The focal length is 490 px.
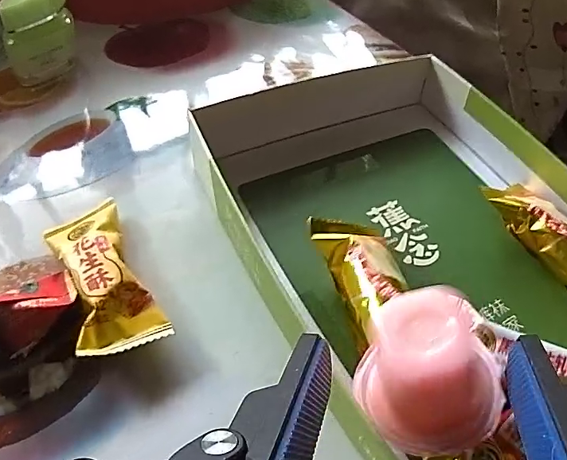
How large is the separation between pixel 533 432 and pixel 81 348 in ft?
0.50

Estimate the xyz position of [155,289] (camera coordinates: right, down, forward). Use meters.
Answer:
(-0.056, 0.025, 0.206)

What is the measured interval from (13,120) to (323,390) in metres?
0.28

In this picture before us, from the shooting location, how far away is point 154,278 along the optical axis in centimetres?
20.9

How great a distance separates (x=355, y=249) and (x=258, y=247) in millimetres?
40

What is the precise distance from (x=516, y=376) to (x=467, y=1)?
22.46 inches

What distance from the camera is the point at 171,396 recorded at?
0.17 m

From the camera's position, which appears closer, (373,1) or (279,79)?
(279,79)

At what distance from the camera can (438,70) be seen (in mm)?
265

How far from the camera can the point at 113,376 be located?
0.18m

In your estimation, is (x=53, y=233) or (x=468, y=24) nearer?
(x=53, y=233)

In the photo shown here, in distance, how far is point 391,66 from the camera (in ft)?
0.86

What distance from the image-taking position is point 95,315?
17.5 cm

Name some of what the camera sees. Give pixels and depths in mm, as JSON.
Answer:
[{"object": "green card", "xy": [467, 239], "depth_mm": 220}, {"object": "yellow snack packet", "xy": [108, 283], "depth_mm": 183}]

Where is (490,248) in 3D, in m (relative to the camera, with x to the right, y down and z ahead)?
(0.097, 0.009, 0.216)

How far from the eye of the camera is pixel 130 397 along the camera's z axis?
17.4 centimetres

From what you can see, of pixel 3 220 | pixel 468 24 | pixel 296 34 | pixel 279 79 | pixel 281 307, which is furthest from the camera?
pixel 468 24

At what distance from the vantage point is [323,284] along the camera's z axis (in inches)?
8.10
